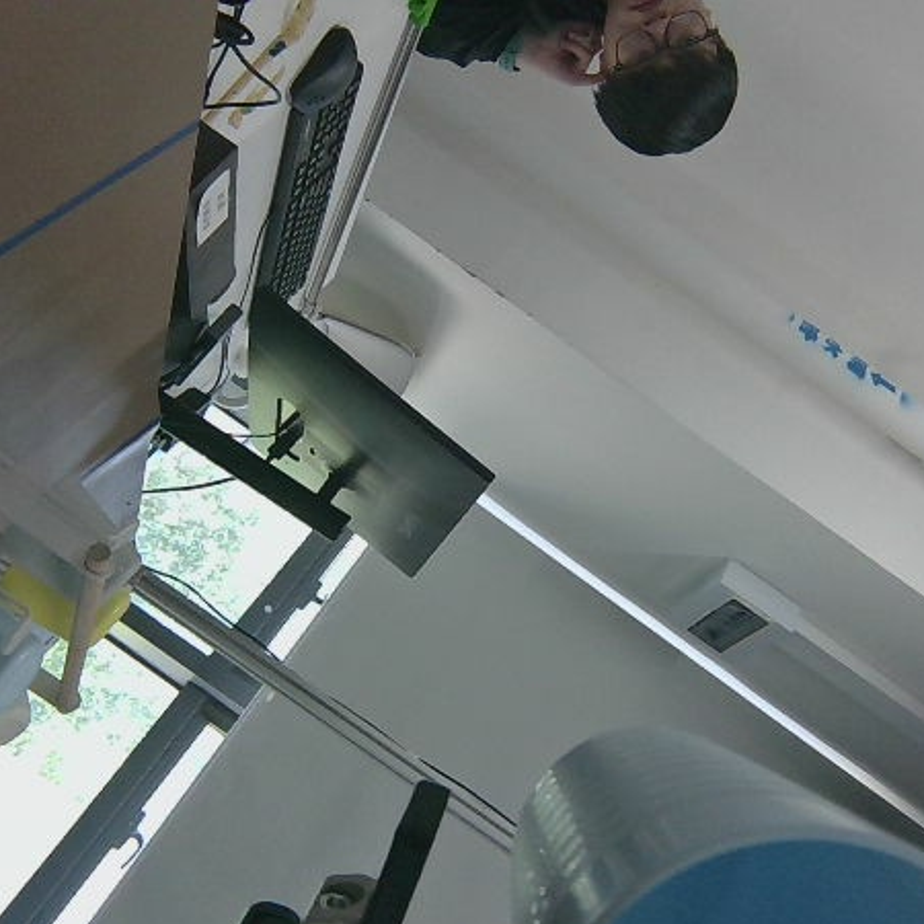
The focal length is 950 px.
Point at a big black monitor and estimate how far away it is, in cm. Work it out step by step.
Position in the image: (327, 419)
Opposite edges: (249, 358), (453, 527)
Apparent span = √((453 - 249)² + (527 - 358)²) = 265 px
Actual span ≈ 31.3 cm
Distance from the camera = focal length × actual span / apparent span = 950 × 31.3 / 265 = 112.2 cm
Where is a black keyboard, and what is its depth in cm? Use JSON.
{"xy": [323, 91], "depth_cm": 111.1}
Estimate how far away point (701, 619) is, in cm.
272.5
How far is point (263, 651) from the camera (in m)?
1.33
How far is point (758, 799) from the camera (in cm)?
17.8
